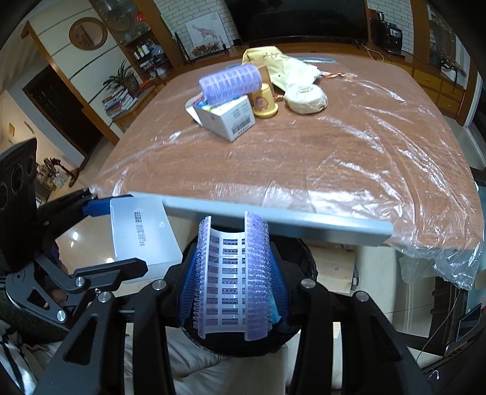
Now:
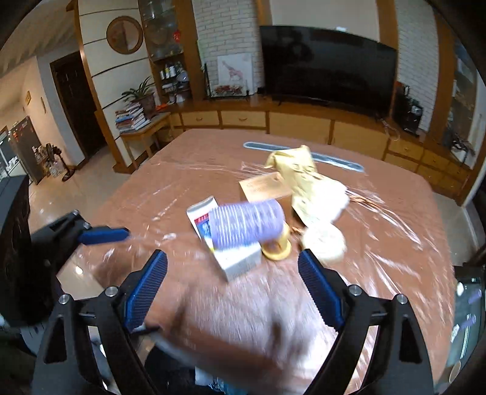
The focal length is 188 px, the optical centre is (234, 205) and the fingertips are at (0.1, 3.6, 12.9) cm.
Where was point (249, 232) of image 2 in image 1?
[232, 82]
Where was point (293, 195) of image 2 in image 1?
[270, 73]
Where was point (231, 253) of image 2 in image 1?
[224, 106]
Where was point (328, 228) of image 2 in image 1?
[305, 84]
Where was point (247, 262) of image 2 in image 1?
[241, 114]
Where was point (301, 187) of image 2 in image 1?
[274, 66]
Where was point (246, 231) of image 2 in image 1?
[229, 81]
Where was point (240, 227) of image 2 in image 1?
[225, 81]
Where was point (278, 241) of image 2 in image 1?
[262, 96]
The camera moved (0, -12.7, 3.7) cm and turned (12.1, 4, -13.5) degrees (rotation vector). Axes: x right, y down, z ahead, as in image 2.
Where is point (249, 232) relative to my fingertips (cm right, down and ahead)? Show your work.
Same point in image 1: (232, 82)
Lens distortion: too large to triangulate
Estimated depth ~ 17.3 cm
Right of the camera = (x - centre x) * depth / focal length = (249 - 234) * 17.3 / 188 = 1.4 cm
Down from the camera = (y - centre y) * depth / focal length = (232 - 205) * 17.3 / 188 = 2.5 cm
Offset = (right, down, depth) - fingertips = (1.4, 2.5, 17.3) - (0.1, 3.6, 12.9) = (1.3, -1.1, 4.4) cm
Between the fingers? no
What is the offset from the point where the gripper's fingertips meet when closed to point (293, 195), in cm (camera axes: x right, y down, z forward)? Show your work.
Same point in image 1: (270, 73)
Lens distortion: too large to triangulate
Estimated depth ~ 24.9 cm
Right of the camera ~ 8.2 cm
Down from the camera ~ -1.3 cm
Offset = (right, down, depth) - fingertips = (8.2, -1.3, 24.9) - (0.1, 3.6, 12.9) = (8.1, -4.9, 12.0) cm
Between the fingers? no
